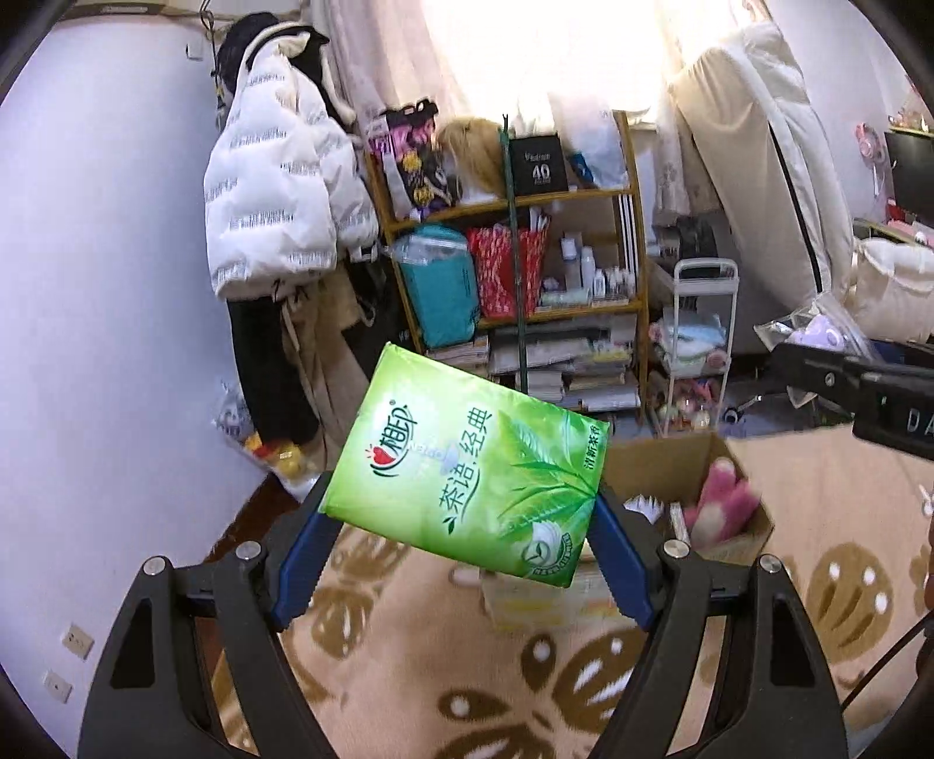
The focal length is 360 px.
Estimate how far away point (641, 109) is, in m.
0.742
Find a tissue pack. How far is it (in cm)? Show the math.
Position in the image: (470, 467)
Opposite edges: (441, 556), (503, 387)
Apparent size = sqrt((503 - 441)^2 + (556 - 387)^2) = 180 px
Real size ≈ 4.9 cm
Distance = focal length * real size / apparent size = 360 * 4.9 / 180 = 9.8 cm
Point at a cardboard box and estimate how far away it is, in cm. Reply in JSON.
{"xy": [671, 461], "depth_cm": 32.9}
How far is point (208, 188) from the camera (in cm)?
54.3
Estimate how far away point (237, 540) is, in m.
0.948
